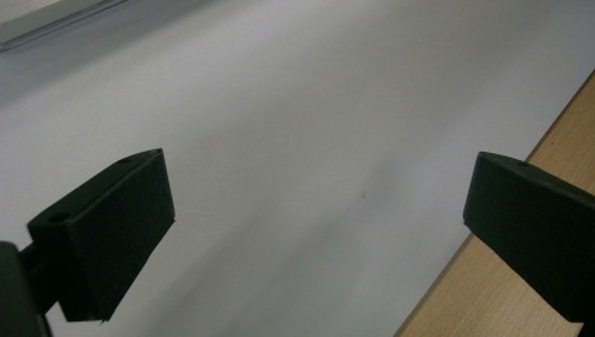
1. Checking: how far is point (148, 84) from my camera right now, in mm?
170 millimeters
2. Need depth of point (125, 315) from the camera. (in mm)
112 millimeters
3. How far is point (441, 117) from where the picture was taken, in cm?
16.7 centimeters
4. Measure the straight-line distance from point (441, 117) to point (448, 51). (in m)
0.057 meters
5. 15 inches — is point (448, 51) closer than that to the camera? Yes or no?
yes
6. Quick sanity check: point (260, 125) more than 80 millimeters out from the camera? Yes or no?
yes
